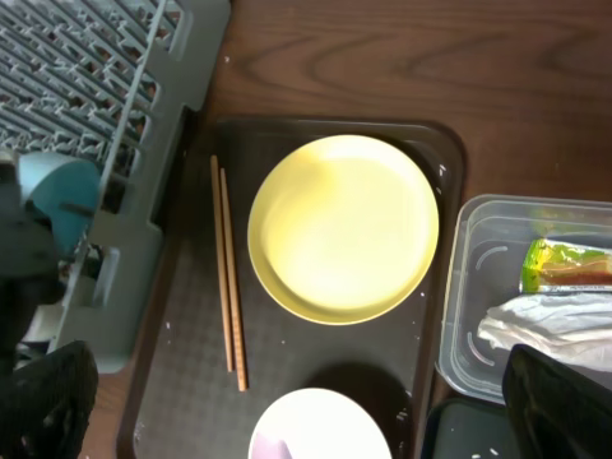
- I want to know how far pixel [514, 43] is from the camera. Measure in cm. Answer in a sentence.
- The depth is 40.7 centimetres.
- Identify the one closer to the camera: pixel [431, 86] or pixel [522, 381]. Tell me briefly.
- Closer: pixel [522, 381]
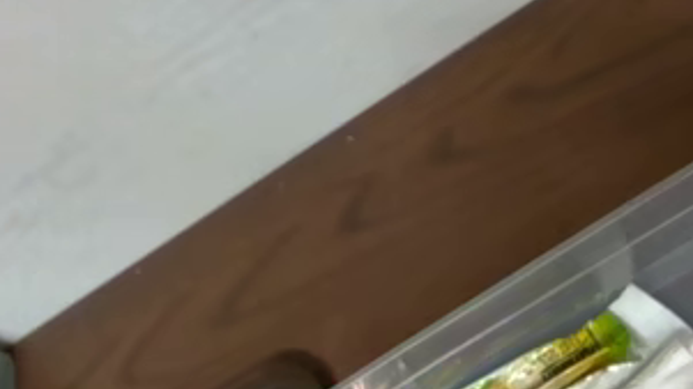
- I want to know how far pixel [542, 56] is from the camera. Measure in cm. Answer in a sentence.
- The depth is 57.6 centimetres.
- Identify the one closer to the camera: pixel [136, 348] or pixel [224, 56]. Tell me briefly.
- Closer: pixel [224, 56]
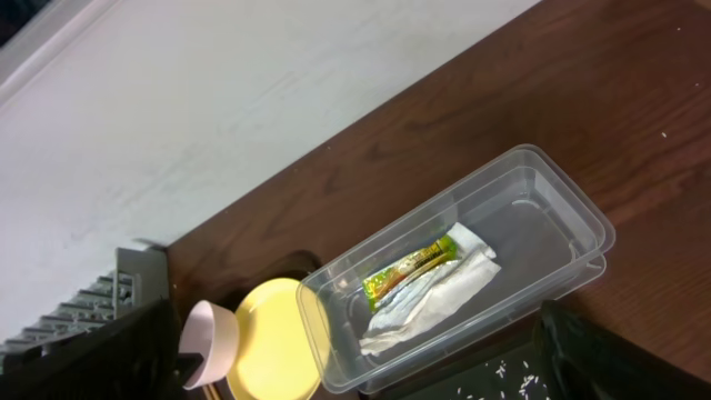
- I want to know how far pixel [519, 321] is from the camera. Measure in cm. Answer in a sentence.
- The depth is 39.9 centimetres.
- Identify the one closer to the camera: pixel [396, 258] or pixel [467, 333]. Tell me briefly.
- Closer: pixel [467, 333]
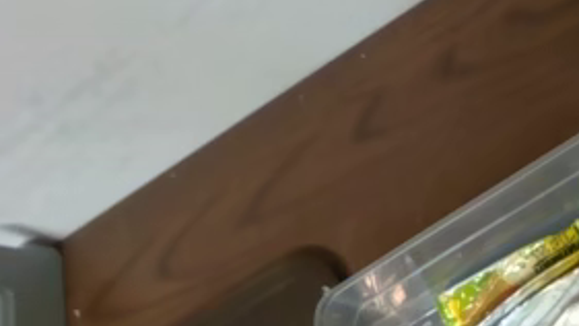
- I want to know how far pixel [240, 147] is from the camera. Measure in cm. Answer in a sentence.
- The depth is 67.9 centimetres.
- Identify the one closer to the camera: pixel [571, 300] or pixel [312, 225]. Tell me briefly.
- Closer: pixel [571, 300]
